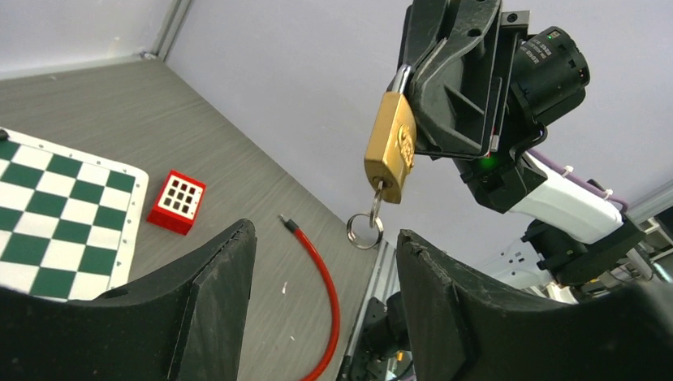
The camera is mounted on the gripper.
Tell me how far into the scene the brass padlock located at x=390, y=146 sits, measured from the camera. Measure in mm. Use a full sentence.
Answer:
The z-distance from the camera to the brass padlock located at x=390, y=146 is 133 millimetres.
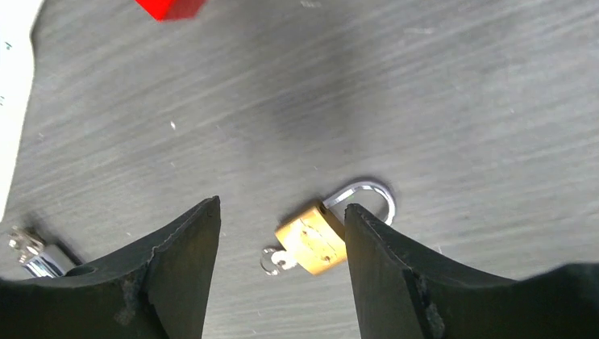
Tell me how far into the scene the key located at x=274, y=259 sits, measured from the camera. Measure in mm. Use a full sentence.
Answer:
The z-distance from the camera to the key located at x=274, y=259 is 216 millimetres.
